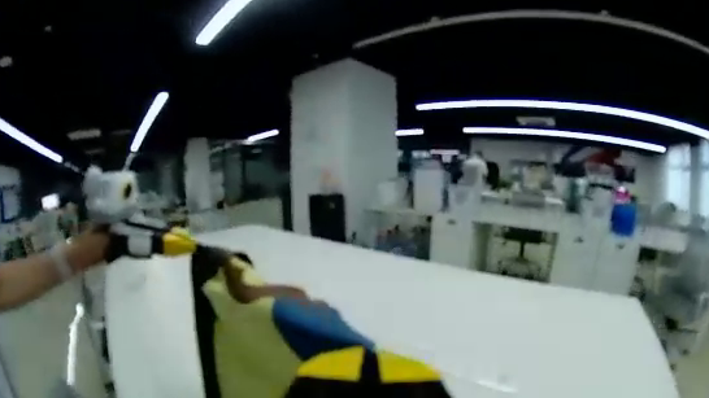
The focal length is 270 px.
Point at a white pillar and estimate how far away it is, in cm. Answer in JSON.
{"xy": [344, 110], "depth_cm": 280.8}
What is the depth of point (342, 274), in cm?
105.6
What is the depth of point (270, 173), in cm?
527.0
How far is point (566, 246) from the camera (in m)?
1.814
